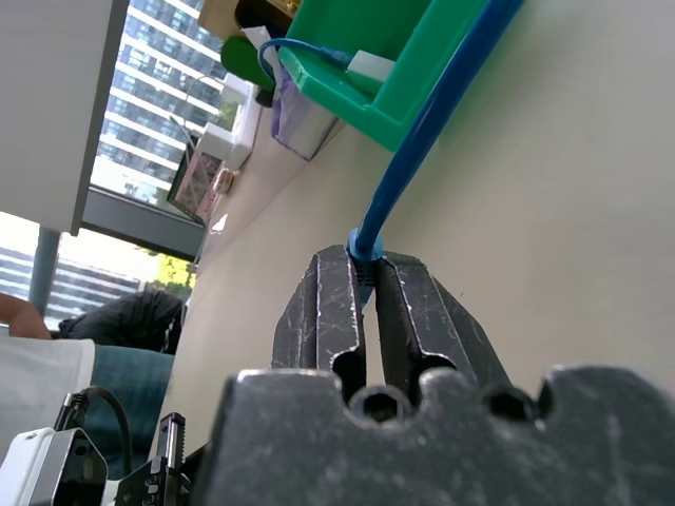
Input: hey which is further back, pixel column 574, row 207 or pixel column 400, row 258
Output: Pixel column 574, row 207
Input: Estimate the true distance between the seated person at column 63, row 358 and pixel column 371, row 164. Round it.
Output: 86 centimetres
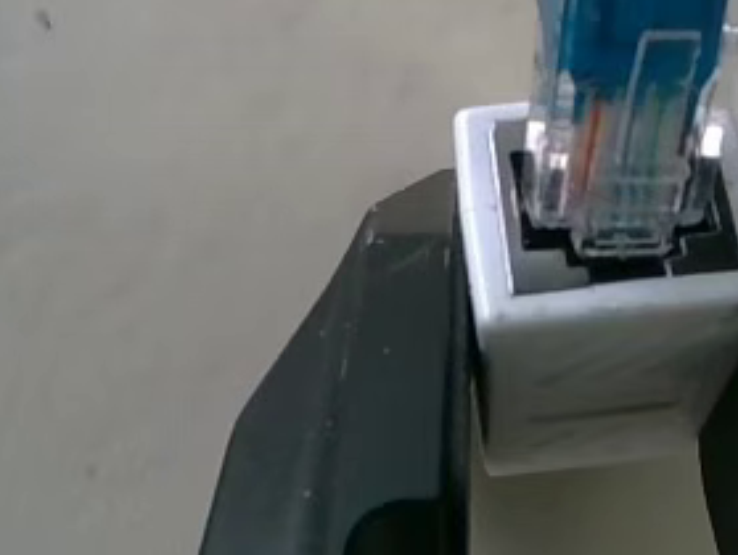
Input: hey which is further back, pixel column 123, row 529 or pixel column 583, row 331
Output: Pixel column 123, row 529
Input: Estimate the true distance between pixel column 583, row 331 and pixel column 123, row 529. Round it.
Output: 5 centimetres
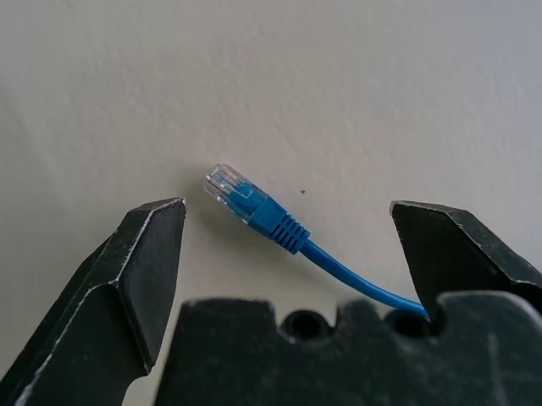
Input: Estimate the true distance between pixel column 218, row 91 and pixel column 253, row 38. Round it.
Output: 3 centimetres
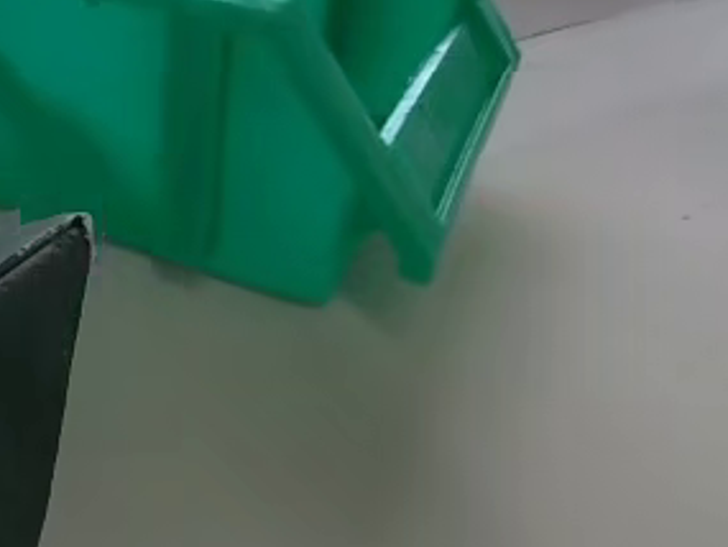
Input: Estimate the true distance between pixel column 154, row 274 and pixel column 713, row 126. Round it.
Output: 21 centimetres
